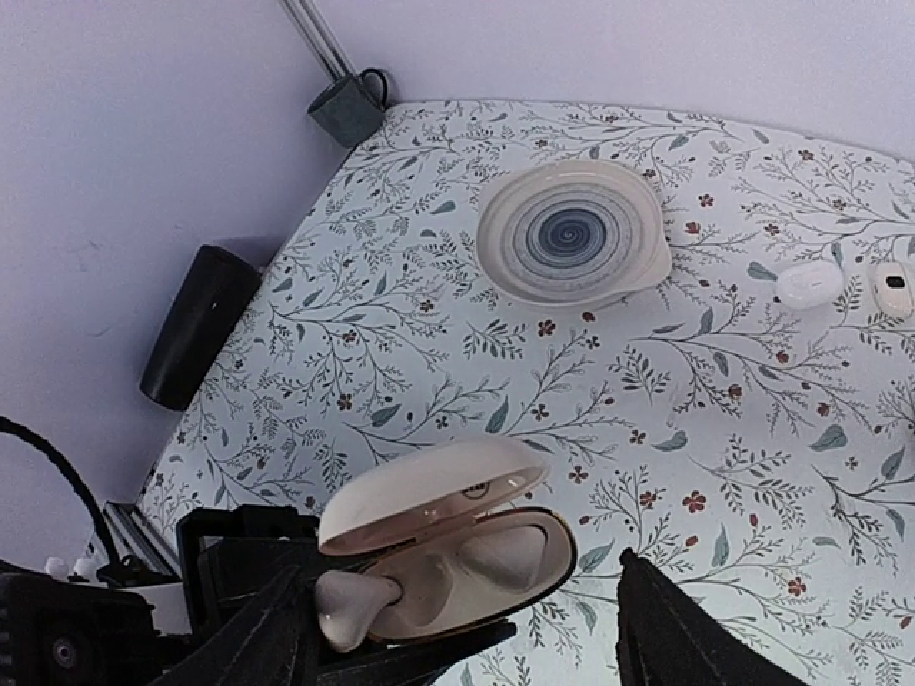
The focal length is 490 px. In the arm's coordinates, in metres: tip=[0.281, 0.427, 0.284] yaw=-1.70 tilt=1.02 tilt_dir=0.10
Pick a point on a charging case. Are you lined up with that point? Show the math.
Charging case: pixel (423, 503)
Spot straight below the gripper: (472, 590)
Error right in the picture ≈ -0.004 m
Error up in the picture ≈ 0.017 m
Picture right, in the arm's axes = (cos(yaw), sin(yaw)) = (cos(-1.70), sin(-1.70)) = (-0.129, -0.992)
Picture up, in the arm's axes = (-sin(yaw), cos(yaw)) = (0.992, -0.129)
Move = error right · picture right + error up · picture up = -0.004 · (-0.129, -0.992) + 0.017 · (0.992, -0.129) = (0.017, 0.002) m
Target = tip + move = (0.281, 0.427) + (0.017, 0.002) = (0.298, 0.429) m
Length of the move = √(0.017² + 0.002²) = 0.017 m
Lined up (within 0.02 m)? 0.017 < 0.02, so yes
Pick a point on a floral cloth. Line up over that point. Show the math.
Floral cloth: pixel (722, 432)
Spot straight below the gripper: (472, 590)
Error right in the picture ≈ 0.111 m
Error up in the picture ≈ 0.105 m
Picture right, in the arm's axes = (cos(yaw), sin(yaw)) = (cos(-1.70), sin(-1.70)) = (-0.129, -0.992)
Picture up, in the arm's axes = (-sin(yaw), cos(yaw)) = (0.992, -0.129)
Move = error right · picture right + error up · picture up = 0.111 · (-0.129, -0.992) + 0.105 · (0.992, -0.129) = (0.090, -0.124) m
Target = tip + move = (0.281, 0.427) + (0.090, -0.124) = (0.371, 0.303) m
Length of the move = √(0.090² + (-0.124)²) = 0.153 m
Lined up before the move (within 0.02 m)? 0.153 ≥ 0.02, so no
